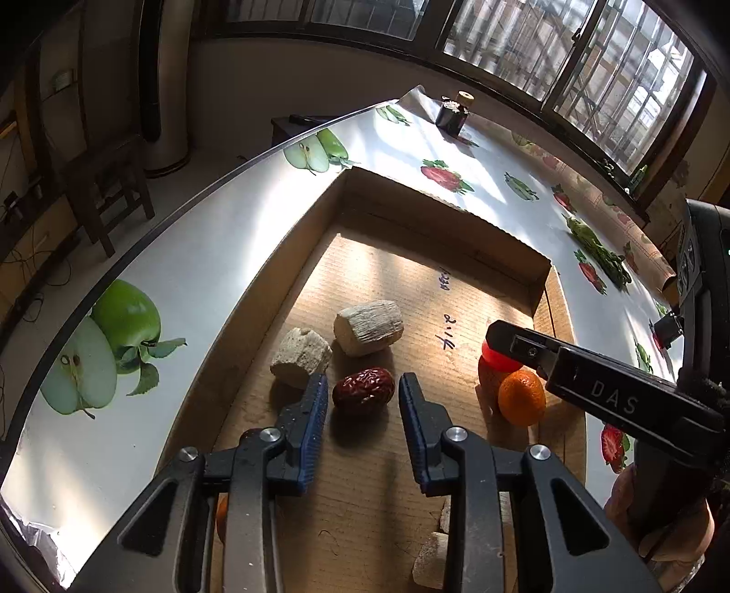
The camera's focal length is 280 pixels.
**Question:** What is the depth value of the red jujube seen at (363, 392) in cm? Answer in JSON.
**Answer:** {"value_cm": 12.7}

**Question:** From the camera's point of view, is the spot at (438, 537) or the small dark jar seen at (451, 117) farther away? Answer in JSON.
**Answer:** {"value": "small dark jar seen at (451, 117)"}

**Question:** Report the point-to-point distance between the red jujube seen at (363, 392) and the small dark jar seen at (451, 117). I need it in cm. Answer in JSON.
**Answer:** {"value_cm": 56.0}

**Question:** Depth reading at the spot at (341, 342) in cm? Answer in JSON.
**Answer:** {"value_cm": 15.0}

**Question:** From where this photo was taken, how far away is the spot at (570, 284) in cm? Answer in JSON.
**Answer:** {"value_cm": 27.8}

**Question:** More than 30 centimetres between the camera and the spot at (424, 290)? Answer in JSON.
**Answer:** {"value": false}

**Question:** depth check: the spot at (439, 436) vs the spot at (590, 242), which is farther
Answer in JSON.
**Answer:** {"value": "spot at (590, 242)"}

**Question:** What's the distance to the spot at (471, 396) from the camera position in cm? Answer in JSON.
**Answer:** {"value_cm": 16.0}

